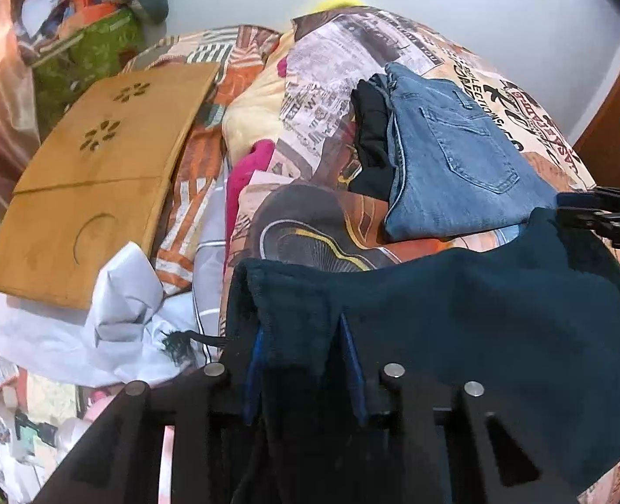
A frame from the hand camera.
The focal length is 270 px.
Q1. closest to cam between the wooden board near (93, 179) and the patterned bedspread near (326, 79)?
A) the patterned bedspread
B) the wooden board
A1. B) the wooden board

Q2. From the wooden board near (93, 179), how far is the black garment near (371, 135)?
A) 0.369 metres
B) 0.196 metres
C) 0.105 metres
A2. A) 0.369 metres

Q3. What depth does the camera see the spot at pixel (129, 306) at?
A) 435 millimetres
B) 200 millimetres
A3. B) 200 millimetres

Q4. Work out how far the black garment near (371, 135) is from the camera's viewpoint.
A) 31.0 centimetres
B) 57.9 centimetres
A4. A) 31.0 centimetres

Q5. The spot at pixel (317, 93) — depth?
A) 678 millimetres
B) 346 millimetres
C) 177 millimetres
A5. B) 346 millimetres

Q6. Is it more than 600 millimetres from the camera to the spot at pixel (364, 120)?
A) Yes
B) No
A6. B) No

